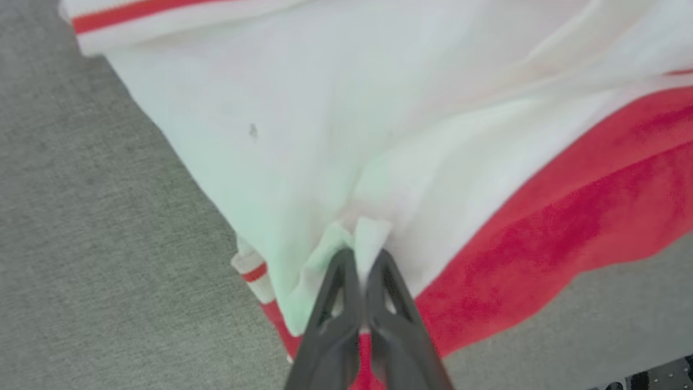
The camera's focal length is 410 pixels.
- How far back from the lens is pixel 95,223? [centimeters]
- 13.7 centimeters from the camera.
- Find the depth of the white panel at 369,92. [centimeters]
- About 11.9 centimeters.
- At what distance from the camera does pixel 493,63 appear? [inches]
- Looks like 4.7 inches.
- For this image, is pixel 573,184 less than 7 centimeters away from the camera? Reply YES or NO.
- NO
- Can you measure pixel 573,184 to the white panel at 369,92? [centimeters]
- Best guess: 7.7 centimeters.
